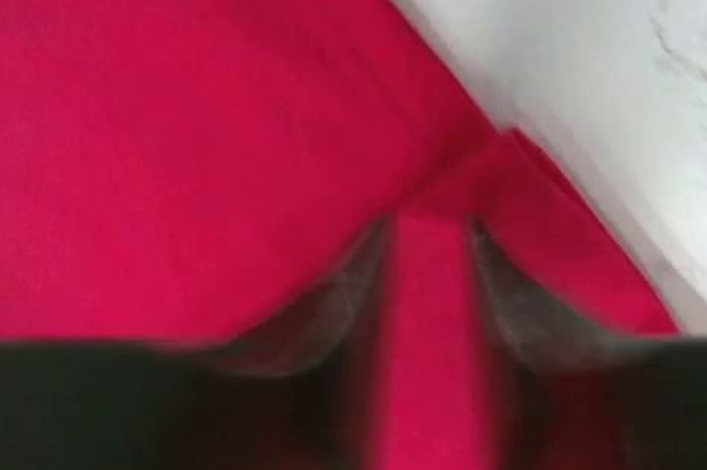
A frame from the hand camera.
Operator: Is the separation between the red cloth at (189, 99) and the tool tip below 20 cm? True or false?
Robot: true
